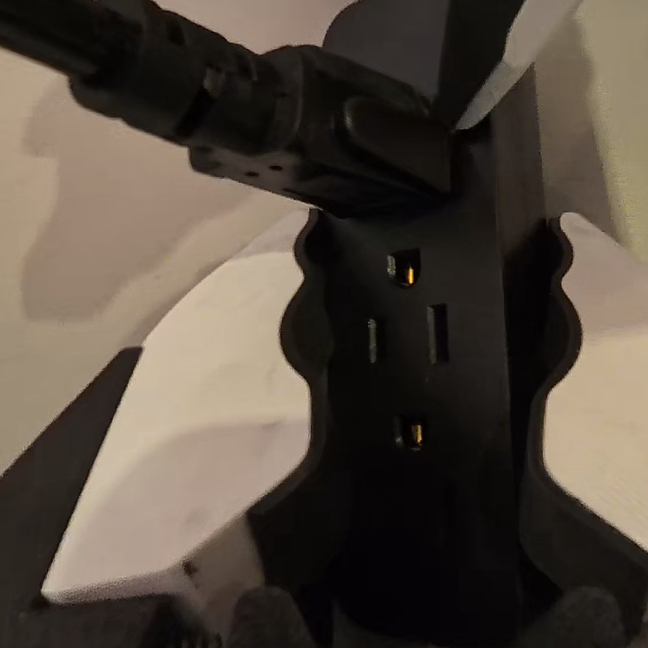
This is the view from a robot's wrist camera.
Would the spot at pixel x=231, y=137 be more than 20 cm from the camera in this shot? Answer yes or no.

No.

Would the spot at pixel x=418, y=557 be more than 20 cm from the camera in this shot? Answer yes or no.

No.

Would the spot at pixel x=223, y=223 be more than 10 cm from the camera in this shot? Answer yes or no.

Yes.

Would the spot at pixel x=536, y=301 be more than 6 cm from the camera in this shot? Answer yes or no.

Yes.

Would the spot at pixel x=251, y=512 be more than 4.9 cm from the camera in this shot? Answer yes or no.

Yes.

